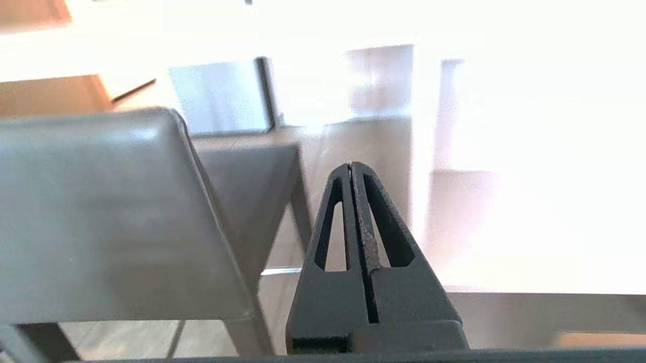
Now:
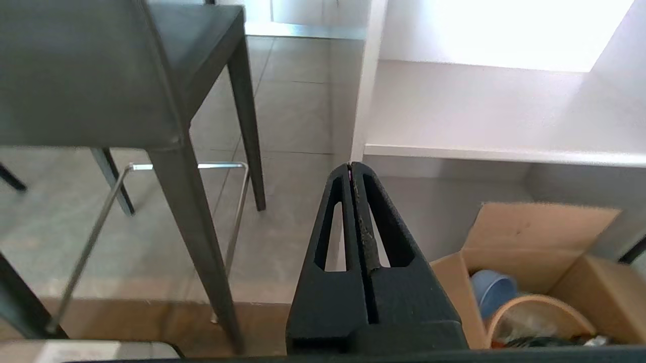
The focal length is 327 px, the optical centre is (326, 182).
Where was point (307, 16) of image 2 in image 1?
[356, 101]
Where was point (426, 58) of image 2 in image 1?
[478, 168]
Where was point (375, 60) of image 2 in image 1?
[425, 220]
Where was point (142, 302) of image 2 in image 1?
out of view
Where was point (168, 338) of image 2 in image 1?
out of view
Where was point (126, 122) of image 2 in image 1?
[207, 306]
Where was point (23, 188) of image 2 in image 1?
hidden
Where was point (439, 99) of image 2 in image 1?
[495, 217]
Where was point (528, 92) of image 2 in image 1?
[595, 200]
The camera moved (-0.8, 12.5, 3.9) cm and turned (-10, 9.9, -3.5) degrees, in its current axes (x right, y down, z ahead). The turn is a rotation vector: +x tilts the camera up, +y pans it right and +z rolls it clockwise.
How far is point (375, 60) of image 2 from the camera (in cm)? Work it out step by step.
Match in image 1: (425, 220)
Lens distortion: small
With the camera's turn undone = (425, 220) rotated by (10, -9.9, 3.5) degrees = (365, 166)
Parallax in y = 166 - 60 = 106 px
Pixels from centre = 166 - 182 = -16 px
Depth = (focal length · move down - pixels from centre · move ahead) / parallax = (327 · 12.5 - (-16) · 3.9) / 106 = (4087.5 - (-62.4)) / 106 = 4149.9 / 106 = 39.1 cm
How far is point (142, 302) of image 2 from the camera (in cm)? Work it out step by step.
Match in image 1: out of view, so can't triangulate
Depth ≈ 76.6 cm
